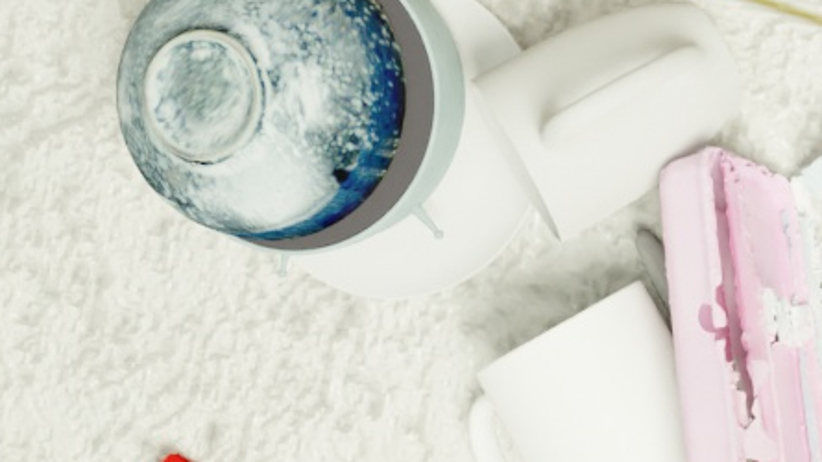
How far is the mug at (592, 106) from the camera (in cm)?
63.5
